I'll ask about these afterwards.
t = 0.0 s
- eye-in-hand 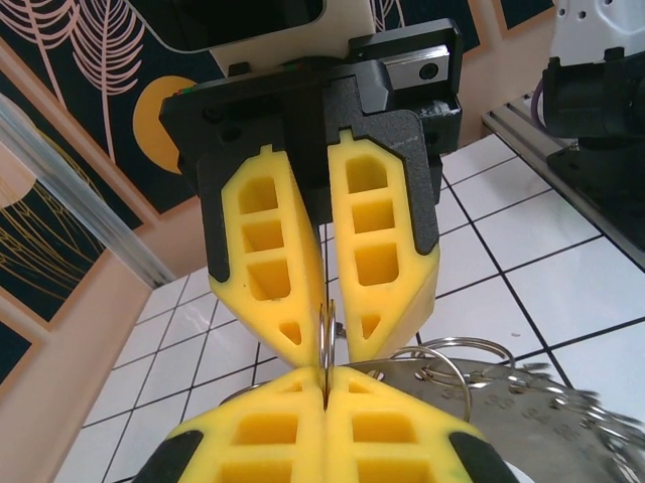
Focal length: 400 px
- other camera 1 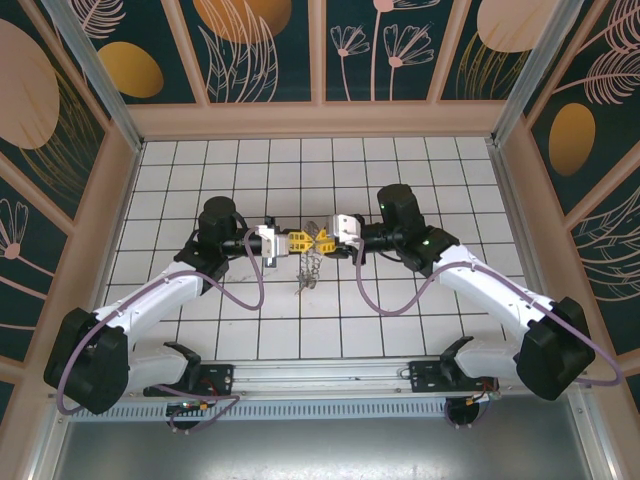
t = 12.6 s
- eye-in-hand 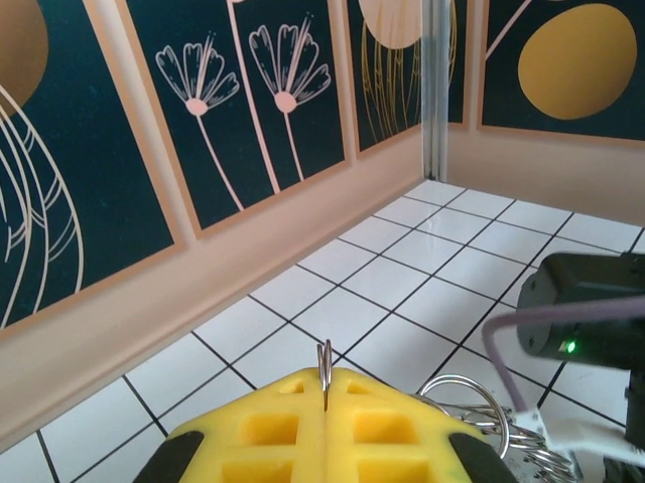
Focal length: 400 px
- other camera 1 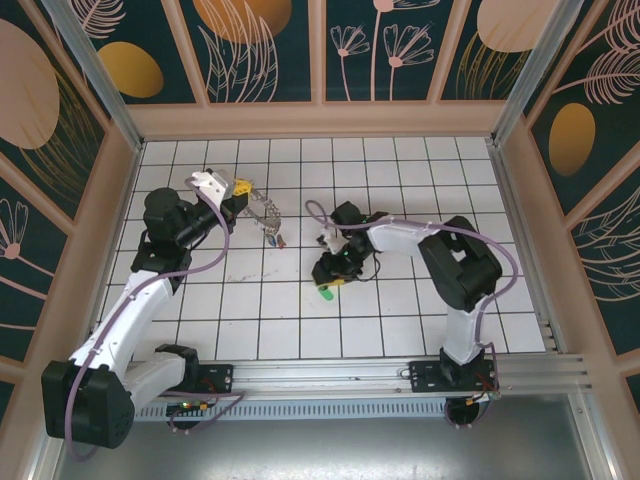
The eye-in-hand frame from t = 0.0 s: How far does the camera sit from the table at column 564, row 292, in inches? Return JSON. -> {"estimate_in": 14.0}
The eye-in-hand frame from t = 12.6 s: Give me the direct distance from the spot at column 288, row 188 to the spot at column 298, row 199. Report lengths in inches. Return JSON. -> {"estimate_in": 1.2}
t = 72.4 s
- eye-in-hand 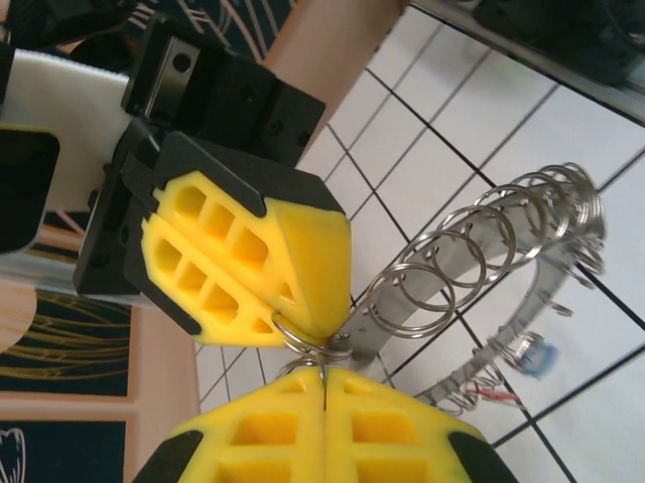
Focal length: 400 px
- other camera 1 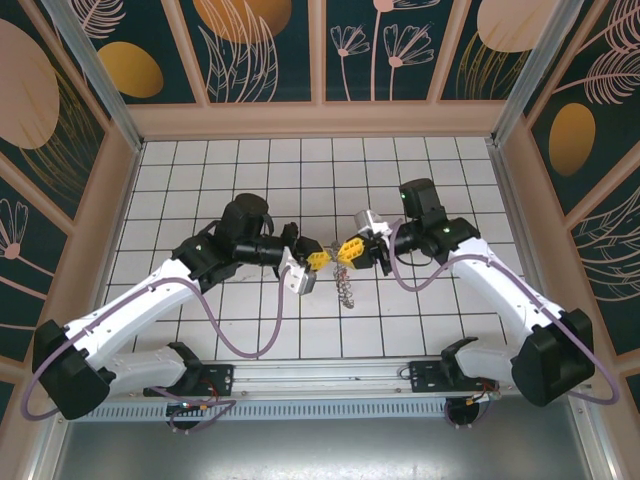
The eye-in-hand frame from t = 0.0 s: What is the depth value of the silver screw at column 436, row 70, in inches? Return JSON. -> {"estimate_in": 5.2}
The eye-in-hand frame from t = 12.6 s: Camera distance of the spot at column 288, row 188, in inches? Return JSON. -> {"estimate_in": 26.3}
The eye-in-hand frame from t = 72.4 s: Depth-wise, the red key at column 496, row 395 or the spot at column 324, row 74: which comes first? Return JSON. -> {"estimate": "red key at column 496, row 395"}
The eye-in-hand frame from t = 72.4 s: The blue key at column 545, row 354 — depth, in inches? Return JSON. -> {"estimate_in": 11.6}
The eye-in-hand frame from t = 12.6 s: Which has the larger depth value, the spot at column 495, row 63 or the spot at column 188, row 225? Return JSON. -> {"estimate": "spot at column 495, row 63"}
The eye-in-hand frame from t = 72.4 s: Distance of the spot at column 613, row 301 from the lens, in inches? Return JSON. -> {"estimate_in": 10.6}
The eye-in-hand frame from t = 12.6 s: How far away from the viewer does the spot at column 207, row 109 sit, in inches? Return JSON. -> {"estimate_in": 20.9}
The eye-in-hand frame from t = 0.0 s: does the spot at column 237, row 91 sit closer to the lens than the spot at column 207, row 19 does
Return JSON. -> {"estimate": false}
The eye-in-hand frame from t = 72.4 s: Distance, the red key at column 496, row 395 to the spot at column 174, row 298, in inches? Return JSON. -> {"estimate_in": 11.3}
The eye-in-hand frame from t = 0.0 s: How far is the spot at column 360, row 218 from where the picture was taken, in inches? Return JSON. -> {"estimate_in": 4.3}
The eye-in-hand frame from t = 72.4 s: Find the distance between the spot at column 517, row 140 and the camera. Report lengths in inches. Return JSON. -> {"estimate_in": 14.2}
